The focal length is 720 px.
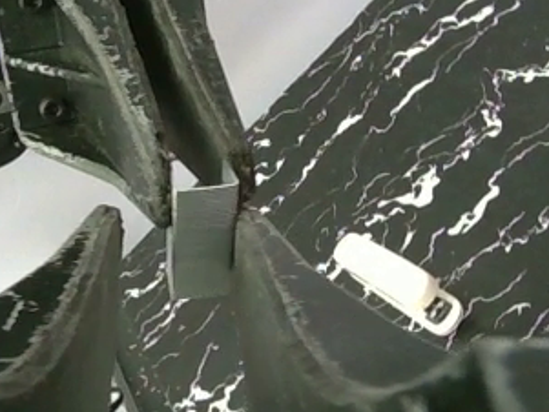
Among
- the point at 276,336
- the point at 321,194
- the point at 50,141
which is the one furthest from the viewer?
the point at 321,194

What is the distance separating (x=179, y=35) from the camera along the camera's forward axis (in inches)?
5.89

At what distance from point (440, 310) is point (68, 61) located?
16.45 inches

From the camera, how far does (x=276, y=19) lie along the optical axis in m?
0.80

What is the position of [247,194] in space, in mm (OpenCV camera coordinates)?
(-6, -2, 141)

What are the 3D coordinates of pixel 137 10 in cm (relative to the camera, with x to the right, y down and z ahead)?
(-3.1, -4.5, 15.9)

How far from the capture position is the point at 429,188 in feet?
2.02

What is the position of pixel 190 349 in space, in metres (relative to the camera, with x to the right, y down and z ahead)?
(-0.079, 0.132, 0.674)

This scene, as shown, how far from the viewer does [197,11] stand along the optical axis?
0.504ft

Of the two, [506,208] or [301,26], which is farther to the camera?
[301,26]

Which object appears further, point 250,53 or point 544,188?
point 250,53

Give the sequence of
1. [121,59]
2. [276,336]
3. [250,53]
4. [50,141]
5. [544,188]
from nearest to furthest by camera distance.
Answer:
1. [276,336]
2. [121,59]
3. [50,141]
4. [544,188]
5. [250,53]

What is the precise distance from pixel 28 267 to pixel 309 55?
40.8cm

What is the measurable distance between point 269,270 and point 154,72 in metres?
0.07

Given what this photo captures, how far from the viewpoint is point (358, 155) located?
0.68 metres

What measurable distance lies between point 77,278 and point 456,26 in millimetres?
654

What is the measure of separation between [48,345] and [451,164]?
1.863 feet

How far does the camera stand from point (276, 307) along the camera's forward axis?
9.5 cm

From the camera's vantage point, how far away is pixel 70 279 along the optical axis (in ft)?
0.33

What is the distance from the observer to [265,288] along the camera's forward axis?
10.2 cm

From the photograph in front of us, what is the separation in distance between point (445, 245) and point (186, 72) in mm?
461

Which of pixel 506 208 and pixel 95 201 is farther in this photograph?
pixel 95 201

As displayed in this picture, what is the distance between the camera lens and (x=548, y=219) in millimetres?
544
